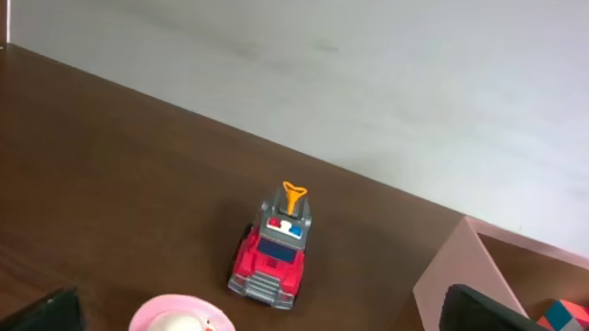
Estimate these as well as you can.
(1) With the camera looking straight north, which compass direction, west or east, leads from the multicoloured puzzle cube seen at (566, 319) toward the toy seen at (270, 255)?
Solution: West
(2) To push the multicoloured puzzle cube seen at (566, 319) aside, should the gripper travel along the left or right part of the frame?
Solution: Right
